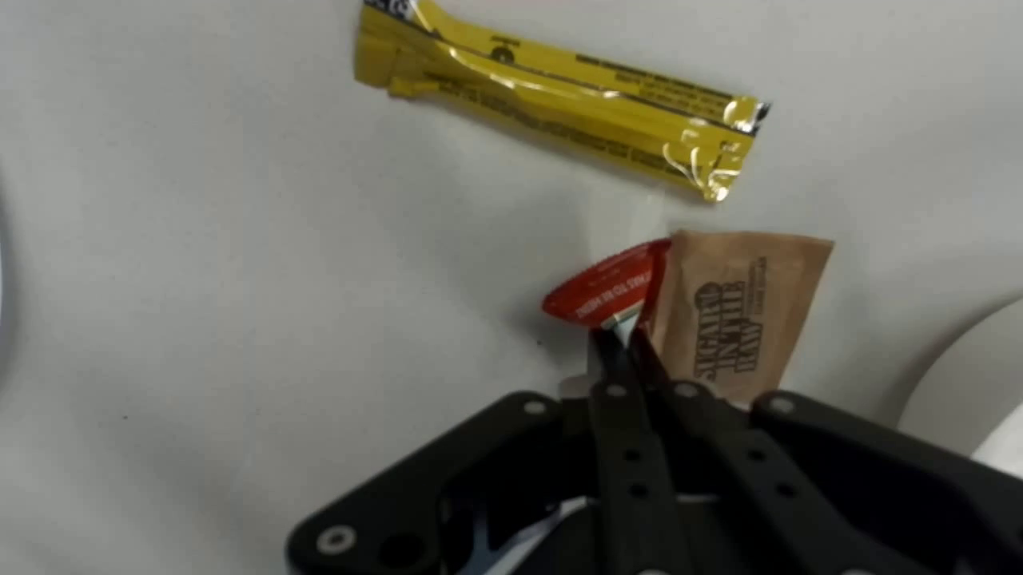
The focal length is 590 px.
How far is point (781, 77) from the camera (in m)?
0.158
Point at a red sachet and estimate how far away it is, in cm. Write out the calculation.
Position in the image: (603, 290)
Edge pixels: (598, 262), (627, 310)
Apparent span = sqrt((627 - 598)^2 + (310 - 262)^2) = 56 px
True span ≈ 1.5 cm
Depth = focal length * true span / apparent span = 590 * 1.5 / 56 = 15.8 cm
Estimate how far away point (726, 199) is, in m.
0.171
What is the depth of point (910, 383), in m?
0.207
